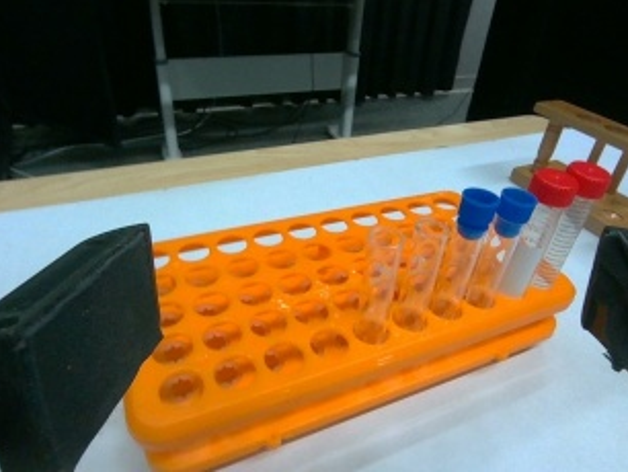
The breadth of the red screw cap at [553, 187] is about 20 millimeters.
